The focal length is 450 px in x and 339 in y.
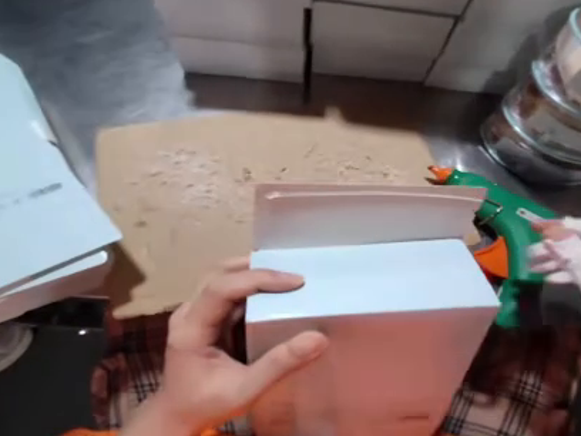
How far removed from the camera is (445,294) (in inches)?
9.62

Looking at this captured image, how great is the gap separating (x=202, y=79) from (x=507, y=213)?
15.62 inches

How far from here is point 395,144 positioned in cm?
47.6

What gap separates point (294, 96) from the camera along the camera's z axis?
536mm

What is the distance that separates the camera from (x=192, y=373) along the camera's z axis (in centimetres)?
26.1

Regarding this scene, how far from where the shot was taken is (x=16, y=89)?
0.442 metres

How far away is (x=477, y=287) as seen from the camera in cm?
24.7

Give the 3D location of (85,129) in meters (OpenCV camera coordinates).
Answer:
(-0.228, -0.134, 0.550)

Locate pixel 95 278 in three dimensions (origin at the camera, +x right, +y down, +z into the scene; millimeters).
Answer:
(-162, 67, 418)

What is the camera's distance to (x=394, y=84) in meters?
0.552

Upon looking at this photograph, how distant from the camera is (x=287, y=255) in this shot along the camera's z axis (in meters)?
0.274

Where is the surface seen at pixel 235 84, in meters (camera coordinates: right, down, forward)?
(-0.061, -0.206, 0.534)

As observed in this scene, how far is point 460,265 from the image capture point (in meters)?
0.261
